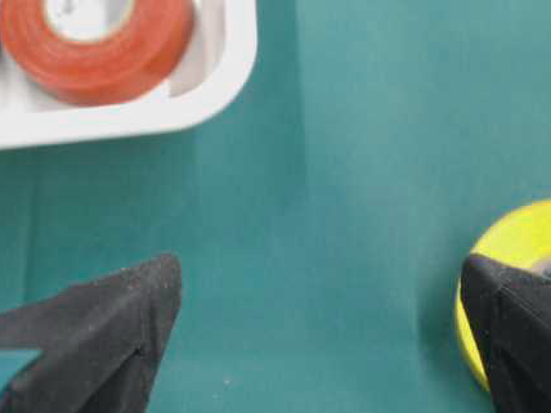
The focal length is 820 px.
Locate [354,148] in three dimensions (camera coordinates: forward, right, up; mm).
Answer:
(311, 30, 22)

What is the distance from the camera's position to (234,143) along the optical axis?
319mm

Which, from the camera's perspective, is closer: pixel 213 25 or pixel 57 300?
pixel 57 300

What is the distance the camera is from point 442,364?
0.922ft

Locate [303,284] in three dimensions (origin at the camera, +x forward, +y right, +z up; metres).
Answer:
(0.297, 0.010, -0.029)

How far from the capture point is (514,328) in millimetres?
131

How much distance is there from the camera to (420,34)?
12.71 inches

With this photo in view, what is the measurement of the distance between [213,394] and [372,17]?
0.159m

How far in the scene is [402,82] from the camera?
31.7 centimetres

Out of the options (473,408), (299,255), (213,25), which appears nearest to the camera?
(473,408)

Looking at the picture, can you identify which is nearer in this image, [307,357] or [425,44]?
[307,357]

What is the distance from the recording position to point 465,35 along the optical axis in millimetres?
320

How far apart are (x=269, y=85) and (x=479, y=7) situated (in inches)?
3.46

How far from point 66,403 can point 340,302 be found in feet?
0.636

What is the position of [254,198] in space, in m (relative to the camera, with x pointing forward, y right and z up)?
(0.310, -0.008, 0.003)

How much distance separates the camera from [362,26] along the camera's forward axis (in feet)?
1.074

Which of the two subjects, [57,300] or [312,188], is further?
[312,188]

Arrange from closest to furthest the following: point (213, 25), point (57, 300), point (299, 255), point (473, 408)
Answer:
point (57, 300) → point (473, 408) → point (299, 255) → point (213, 25)

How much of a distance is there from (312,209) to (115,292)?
0.179 m

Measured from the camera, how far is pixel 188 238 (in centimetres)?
30.9

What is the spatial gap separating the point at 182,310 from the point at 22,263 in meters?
0.066

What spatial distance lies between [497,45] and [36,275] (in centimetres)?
19.7

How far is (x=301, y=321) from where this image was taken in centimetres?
29.3
